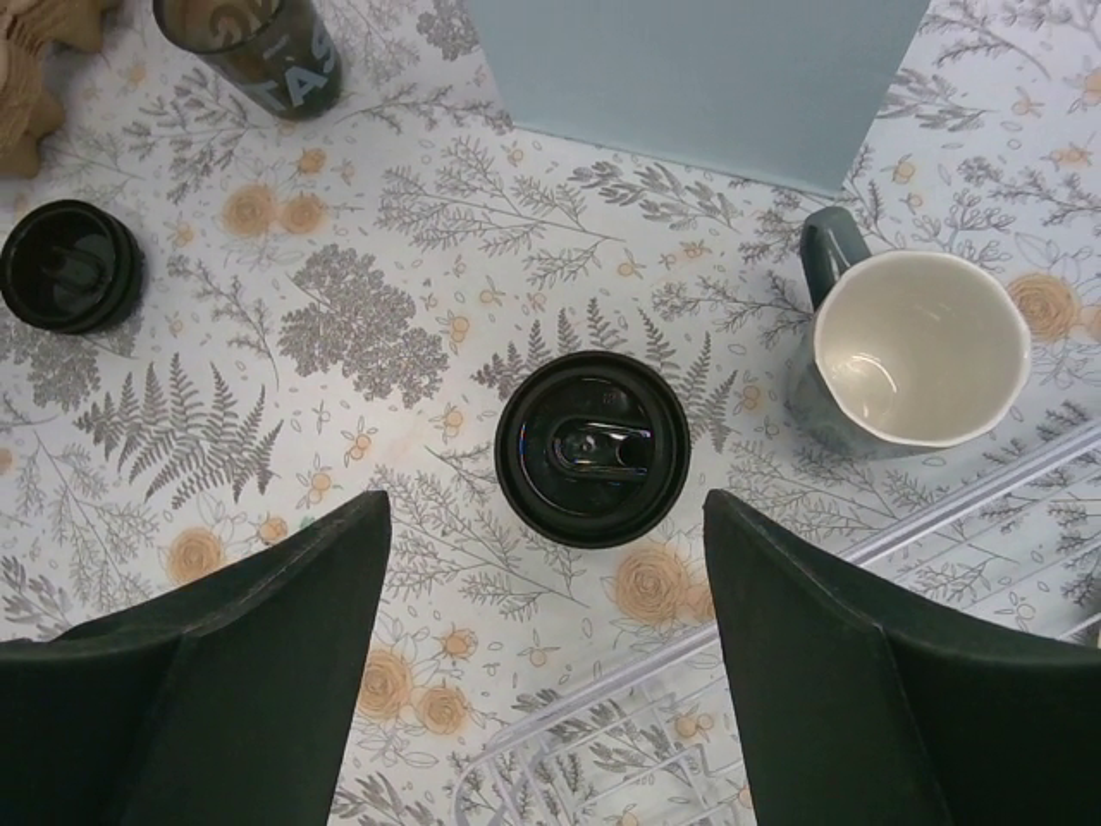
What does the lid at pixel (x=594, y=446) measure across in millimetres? 86 millimeters
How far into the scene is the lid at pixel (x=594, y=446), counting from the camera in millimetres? 295 millimeters
